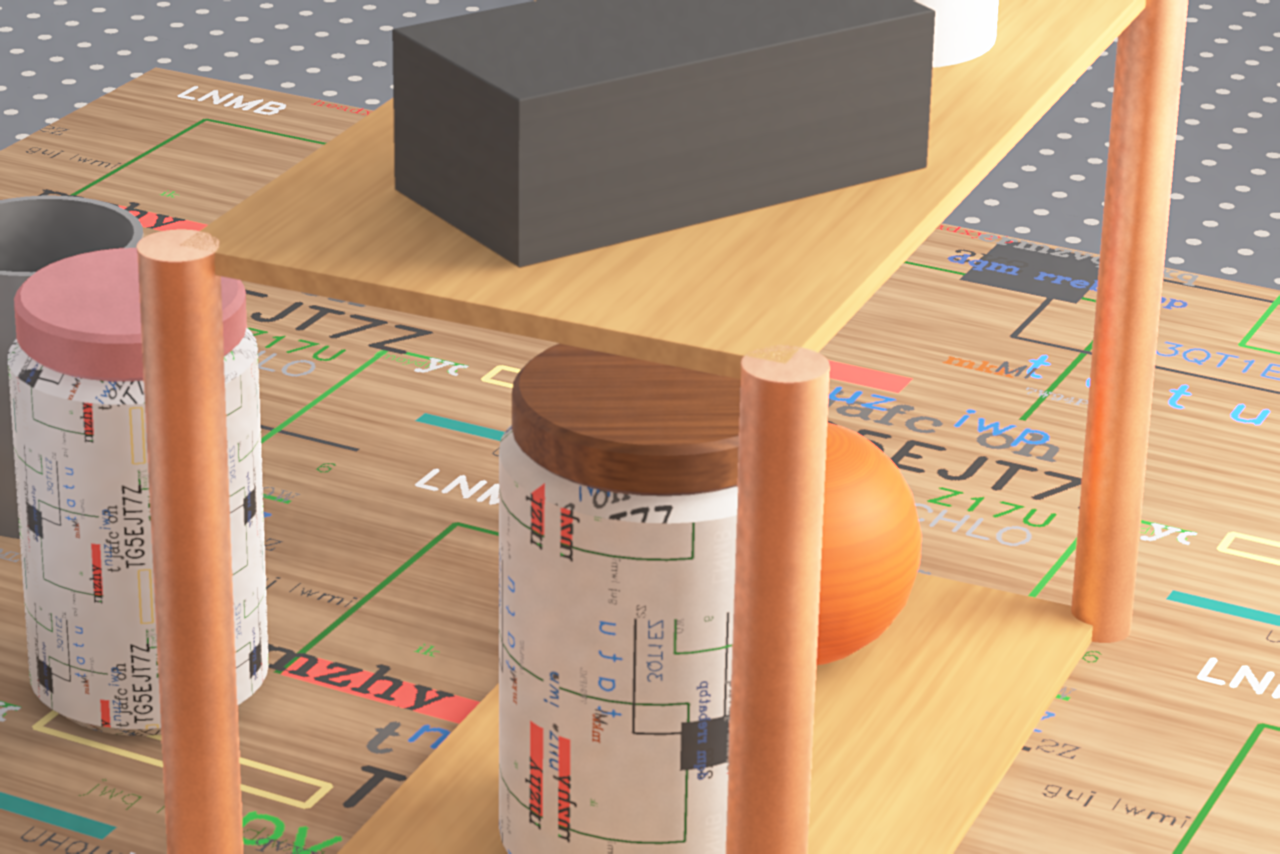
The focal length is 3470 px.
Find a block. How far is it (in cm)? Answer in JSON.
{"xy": [652, 113], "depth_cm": 83.3}
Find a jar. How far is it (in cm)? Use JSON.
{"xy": [107, 492], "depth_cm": 101.6}
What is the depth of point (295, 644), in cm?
111.1
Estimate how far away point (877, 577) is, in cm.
105.7
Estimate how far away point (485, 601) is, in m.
1.139
